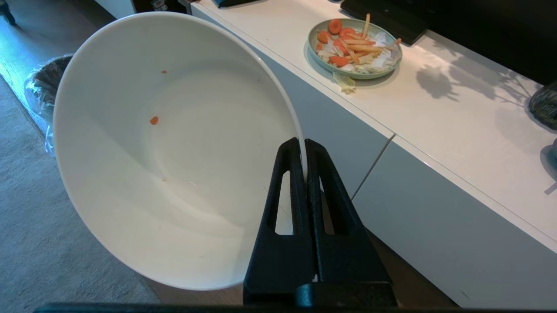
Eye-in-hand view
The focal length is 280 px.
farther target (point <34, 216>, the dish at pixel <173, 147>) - point <34, 216>
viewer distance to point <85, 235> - 750 mm
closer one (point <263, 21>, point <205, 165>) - point <205, 165>
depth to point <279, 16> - 664 mm
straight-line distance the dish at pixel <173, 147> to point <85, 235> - 752 mm
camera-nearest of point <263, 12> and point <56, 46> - point <263, 12>
